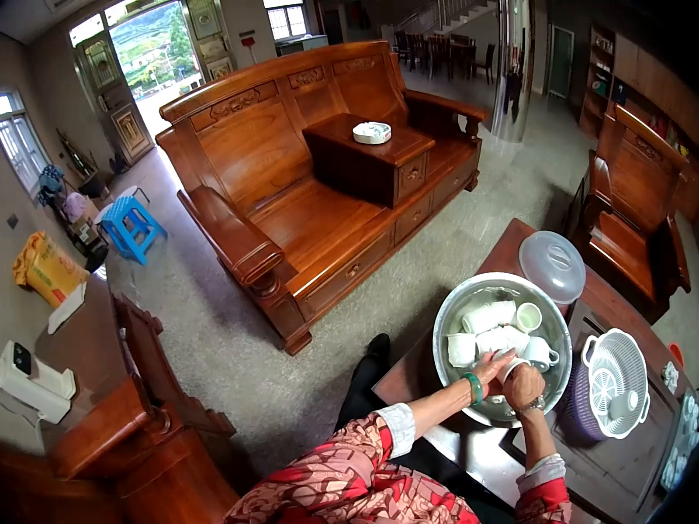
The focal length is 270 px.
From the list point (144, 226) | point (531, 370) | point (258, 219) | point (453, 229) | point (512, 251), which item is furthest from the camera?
point (144, 226)

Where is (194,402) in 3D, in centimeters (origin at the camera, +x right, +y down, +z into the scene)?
(-66.3, 62.0, 91.3)

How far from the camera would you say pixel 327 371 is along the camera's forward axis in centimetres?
109.2

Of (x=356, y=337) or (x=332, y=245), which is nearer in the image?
(x=332, y=245)

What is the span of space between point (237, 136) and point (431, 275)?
3.777 feet

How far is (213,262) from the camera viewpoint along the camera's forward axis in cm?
156.8

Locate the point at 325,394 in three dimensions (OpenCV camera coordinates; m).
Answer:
(-0.094, 0.562, 1.042)

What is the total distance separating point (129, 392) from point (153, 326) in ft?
2.690

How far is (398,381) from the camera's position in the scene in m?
0.530

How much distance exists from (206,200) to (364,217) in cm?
71.8

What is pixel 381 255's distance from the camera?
123.9cm

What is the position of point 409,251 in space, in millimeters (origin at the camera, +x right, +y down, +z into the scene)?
(330, -55, 1458)

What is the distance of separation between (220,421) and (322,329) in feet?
2.029

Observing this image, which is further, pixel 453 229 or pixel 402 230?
pixel 453 229

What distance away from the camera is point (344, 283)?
1155 millimetres

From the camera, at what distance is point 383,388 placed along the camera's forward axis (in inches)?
20.37

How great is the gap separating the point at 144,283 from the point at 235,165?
48.79 inches

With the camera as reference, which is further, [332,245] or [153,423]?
[332,245]

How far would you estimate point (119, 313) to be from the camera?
898 millimetres

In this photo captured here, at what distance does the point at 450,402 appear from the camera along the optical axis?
372mm

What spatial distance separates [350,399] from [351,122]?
1.156 meters

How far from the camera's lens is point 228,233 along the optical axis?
0.961 meters

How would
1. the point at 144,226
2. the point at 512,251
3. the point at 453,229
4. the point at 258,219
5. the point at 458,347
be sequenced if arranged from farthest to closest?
1. the point at 144,226
2. the point at 453,229
3. the point at 258,219
4. the point at 512,251
5. the point at 458,347
